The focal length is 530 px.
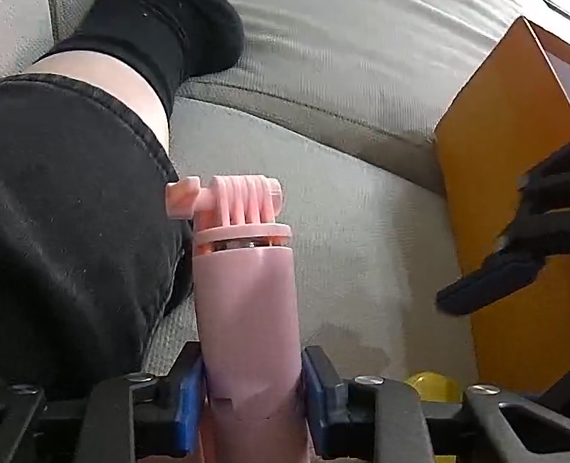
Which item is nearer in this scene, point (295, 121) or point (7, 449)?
point (7, 449)

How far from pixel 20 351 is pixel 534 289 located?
22.4 cm

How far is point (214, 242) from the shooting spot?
0.126 metres

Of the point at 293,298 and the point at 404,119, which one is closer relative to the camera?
the point at 293,298

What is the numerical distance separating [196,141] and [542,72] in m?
0.201

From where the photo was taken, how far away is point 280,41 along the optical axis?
0.381 metres

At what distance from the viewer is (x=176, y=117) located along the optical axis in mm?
310

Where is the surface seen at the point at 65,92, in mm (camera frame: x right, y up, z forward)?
(-84, 54, 189)

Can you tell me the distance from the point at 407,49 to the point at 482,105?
144 mm

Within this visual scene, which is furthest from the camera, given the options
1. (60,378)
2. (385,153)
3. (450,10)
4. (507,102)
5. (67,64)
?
(450,10)

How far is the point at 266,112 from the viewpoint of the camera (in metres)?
0.343

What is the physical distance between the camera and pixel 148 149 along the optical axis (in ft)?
0.653

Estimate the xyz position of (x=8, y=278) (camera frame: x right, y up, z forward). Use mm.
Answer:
(-69, -12, 121)

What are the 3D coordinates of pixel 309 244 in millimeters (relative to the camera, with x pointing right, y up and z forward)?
(13, -7, 285)

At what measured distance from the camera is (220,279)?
0.402 ft

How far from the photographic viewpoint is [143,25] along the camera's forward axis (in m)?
0.280

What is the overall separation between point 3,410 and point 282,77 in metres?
0.316

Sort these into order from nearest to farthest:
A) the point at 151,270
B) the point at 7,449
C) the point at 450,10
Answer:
the point at 7,449 < the point at 151,270 < the point at 450,10

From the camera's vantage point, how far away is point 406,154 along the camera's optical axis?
0.360m

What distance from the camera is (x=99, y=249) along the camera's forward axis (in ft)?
0.493

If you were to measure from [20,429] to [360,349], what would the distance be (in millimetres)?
198

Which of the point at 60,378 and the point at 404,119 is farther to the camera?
the point at 404,119

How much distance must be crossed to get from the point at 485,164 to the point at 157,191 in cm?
20.2
